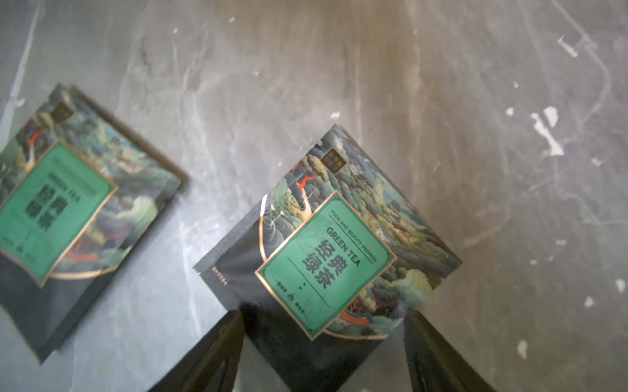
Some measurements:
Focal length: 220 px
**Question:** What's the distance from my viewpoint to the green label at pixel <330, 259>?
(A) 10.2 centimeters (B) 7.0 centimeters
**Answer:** A

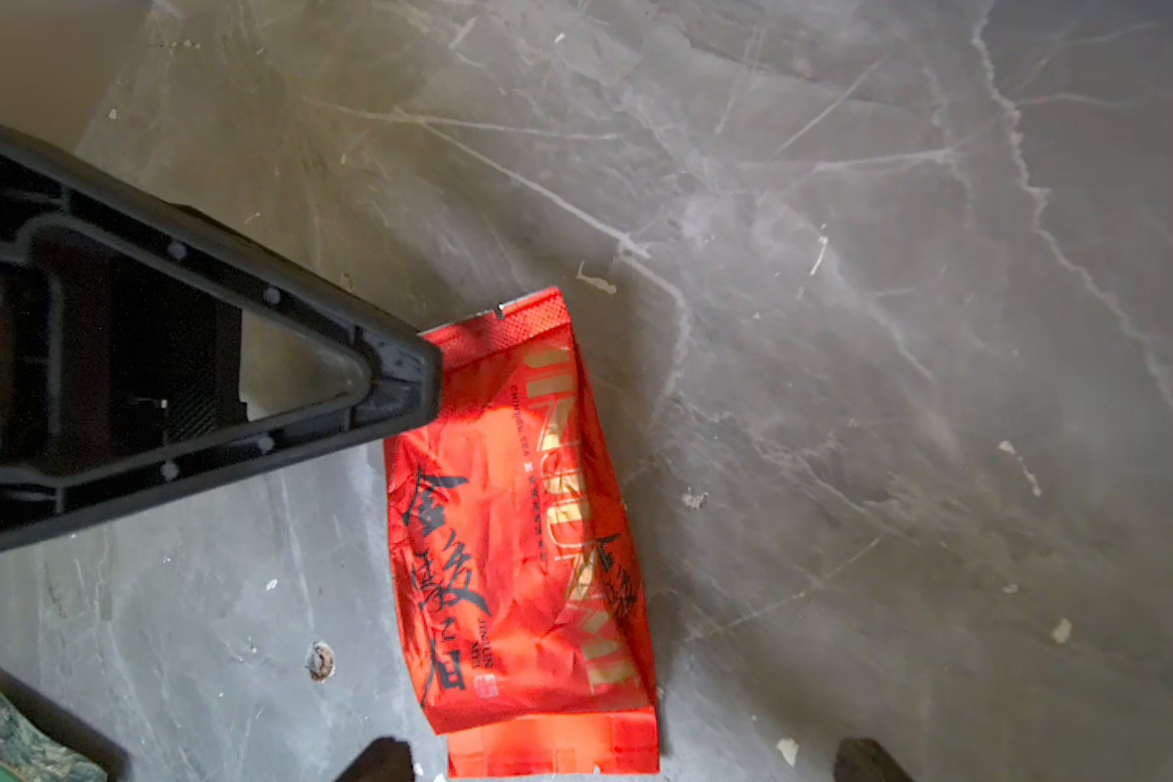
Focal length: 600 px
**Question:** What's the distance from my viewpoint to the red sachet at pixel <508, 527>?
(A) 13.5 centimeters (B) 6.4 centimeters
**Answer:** A

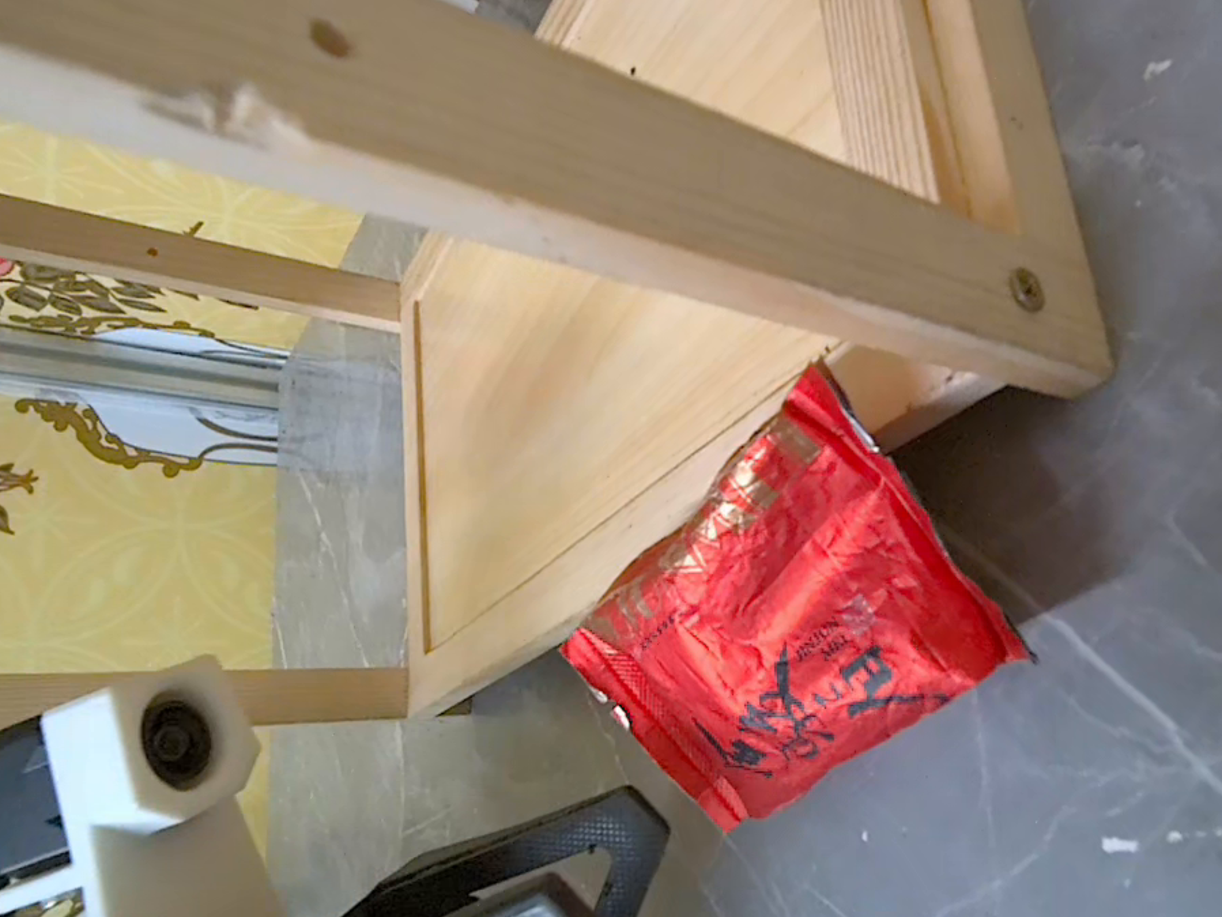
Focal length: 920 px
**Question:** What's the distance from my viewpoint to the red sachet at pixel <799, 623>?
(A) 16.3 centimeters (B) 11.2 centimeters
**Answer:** A

